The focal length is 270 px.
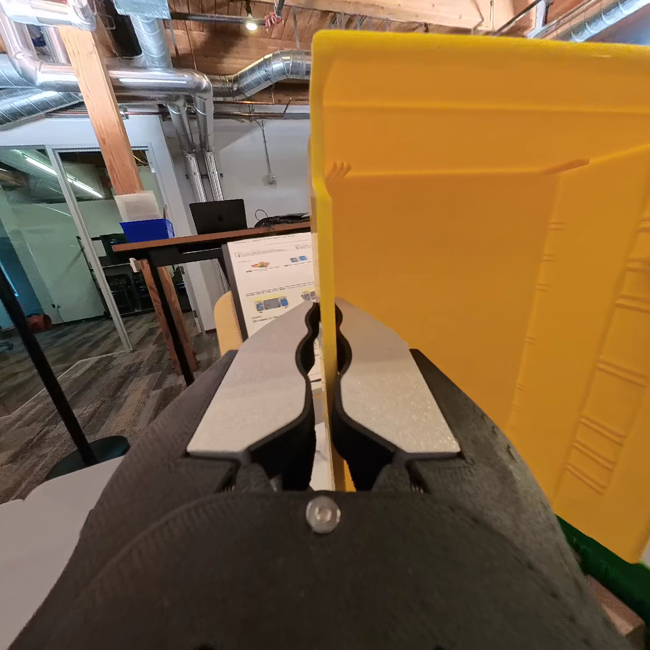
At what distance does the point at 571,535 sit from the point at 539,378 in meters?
0.193

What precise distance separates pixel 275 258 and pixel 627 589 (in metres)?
0.634

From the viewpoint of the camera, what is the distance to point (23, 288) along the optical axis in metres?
3.400

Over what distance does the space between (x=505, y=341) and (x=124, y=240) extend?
4.754 m

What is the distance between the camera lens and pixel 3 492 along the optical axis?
151.0 cm

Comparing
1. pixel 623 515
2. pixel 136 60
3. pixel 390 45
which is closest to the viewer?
pixel 390 45

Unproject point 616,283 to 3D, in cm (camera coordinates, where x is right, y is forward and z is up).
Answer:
(17.5, 16.4, 2.5)

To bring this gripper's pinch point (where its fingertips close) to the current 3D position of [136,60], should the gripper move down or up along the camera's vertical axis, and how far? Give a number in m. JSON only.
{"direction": "up", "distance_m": 2.315}

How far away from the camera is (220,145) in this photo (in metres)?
3.978

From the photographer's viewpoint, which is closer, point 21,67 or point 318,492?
point 318,492

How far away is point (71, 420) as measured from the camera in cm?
146.1

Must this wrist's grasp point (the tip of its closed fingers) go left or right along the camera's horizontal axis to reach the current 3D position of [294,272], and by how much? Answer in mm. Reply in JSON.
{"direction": "left", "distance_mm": 62}

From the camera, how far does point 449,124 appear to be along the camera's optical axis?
0.129 m

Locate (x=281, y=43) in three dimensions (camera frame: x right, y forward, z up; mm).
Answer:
(-536, 3383, 3492)

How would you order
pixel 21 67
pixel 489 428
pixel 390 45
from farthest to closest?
pixel 21 67 > pixel 390 45 > pixel 489 428

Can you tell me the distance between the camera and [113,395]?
2.434 meters

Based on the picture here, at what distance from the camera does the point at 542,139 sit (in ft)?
0.475

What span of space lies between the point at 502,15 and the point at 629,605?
4934mm

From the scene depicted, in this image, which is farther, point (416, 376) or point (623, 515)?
point (623, 515)

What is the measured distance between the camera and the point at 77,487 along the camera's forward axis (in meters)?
0.534

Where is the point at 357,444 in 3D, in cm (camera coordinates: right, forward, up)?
(0.8, 6.9, -3.0)

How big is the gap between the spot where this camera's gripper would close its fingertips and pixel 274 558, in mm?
110

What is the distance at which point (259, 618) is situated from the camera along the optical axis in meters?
0.038

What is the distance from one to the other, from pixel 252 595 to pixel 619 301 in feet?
0.758

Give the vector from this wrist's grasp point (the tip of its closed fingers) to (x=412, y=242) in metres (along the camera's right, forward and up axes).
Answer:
(0.057, 0.036, 0.044)

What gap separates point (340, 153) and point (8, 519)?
795mm
